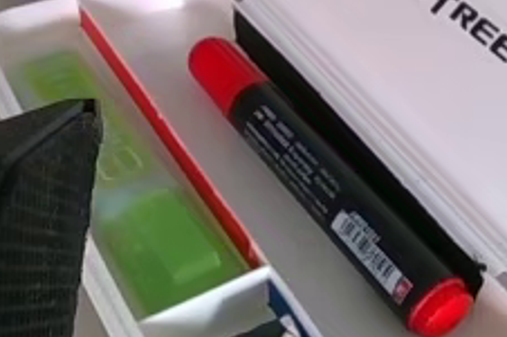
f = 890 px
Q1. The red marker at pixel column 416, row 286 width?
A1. 0.018 metres

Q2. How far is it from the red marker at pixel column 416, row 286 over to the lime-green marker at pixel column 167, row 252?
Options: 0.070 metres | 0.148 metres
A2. 0.070 metres

